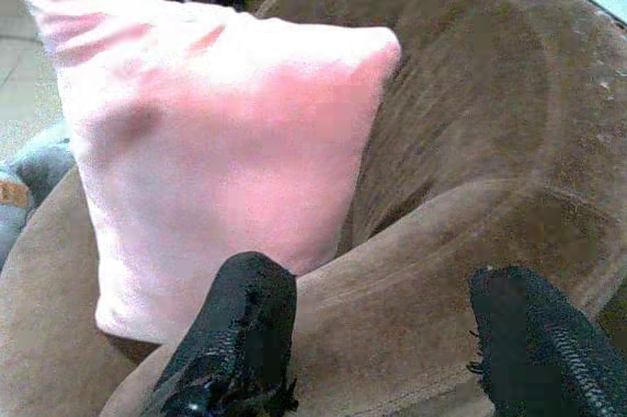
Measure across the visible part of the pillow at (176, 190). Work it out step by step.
True size ≈ 34.6 cm
Endpoints: (152, 340), (208, 5)
Size in pixels = √((208 - 152)² + (340 - 5)²) = 340 px
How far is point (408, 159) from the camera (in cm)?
51.9
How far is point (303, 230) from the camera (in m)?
0.431
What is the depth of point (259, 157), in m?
0.385
